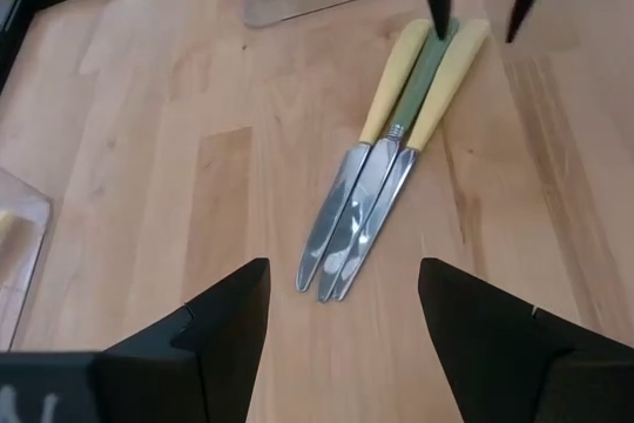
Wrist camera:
Operator: Is the gripper's alignment error with respect to the green-handled knife seen at (382, 156) more than 5 centimeters?
Robot: no
Operator: which way should the gripper go, right or left, to give the yellow handle seen at (410, 41) more room?
Robot: left
Operator: Based on this camera view, which vertical direction (down or up) increases the gripper's clearance from the yellow handle seen at (410, 41)?
Robot: down
